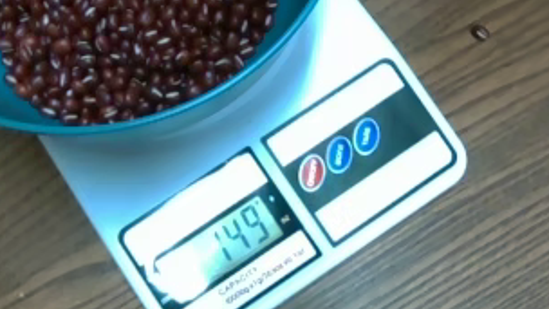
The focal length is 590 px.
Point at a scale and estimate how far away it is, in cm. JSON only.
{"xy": [233, 205], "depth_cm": 25.0}
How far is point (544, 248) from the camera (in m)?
0.260
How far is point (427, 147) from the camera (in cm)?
25.5
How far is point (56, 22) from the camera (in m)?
0.232
